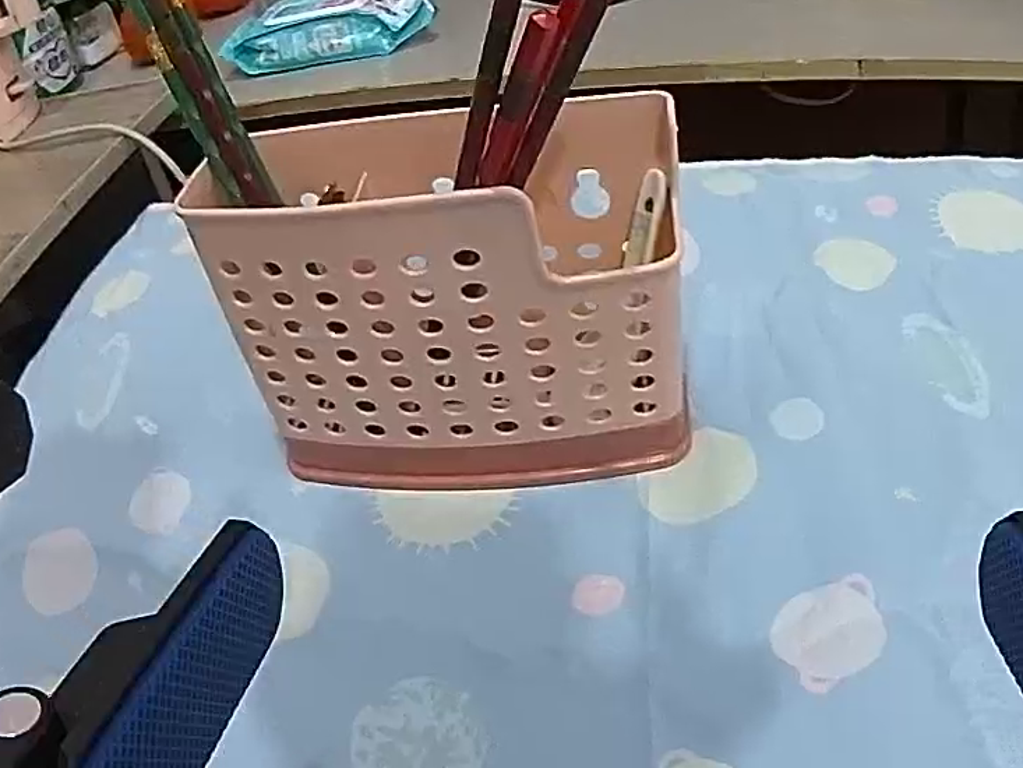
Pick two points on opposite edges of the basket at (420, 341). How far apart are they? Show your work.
Real size ≈ 16.0 cm
Edges: (422, 113), (456, 487)
Apparent size = sqrt((456 - 422)^2 + (487 - 113)^2) = 376 px
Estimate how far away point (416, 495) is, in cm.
36.1
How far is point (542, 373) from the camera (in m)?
0.336
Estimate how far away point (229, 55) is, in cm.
69.8
